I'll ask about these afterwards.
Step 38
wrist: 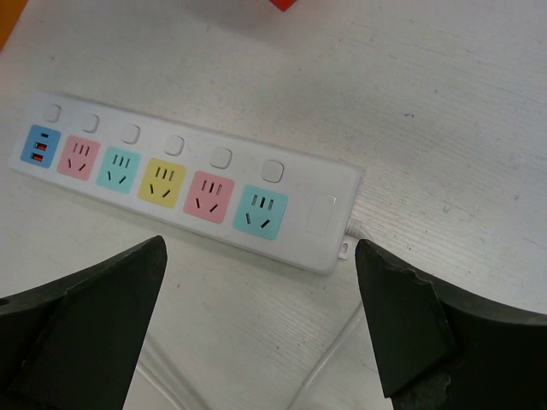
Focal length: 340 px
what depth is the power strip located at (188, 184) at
10.1 inches
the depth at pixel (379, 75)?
10.5 inches
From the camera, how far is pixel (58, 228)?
12.3 inches
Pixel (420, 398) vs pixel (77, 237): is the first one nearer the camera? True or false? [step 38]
true
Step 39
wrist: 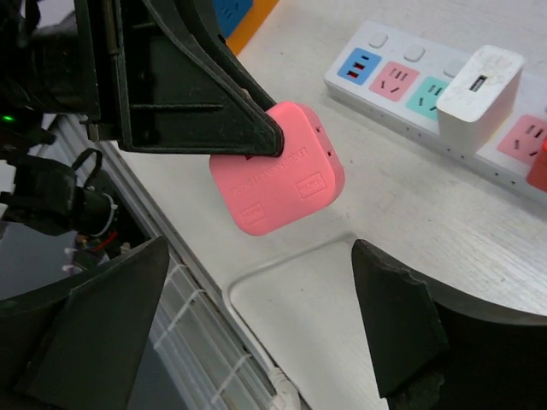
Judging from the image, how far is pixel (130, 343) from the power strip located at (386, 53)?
13.0 inches
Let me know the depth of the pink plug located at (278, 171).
6.7 inches
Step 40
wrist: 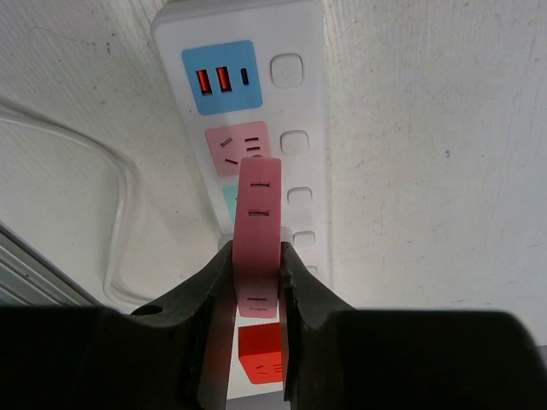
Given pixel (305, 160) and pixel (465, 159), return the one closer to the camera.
pixel (305, 160)
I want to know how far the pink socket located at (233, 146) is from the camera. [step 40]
7.5 inches
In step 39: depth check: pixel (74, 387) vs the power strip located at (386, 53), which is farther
the power strip located at (386, 53)
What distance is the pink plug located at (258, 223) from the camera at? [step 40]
4.6 inches
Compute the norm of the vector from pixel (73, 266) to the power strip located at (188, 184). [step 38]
5.8 inches
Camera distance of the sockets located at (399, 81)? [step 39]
12.2 inches
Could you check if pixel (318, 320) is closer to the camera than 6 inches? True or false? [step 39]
false
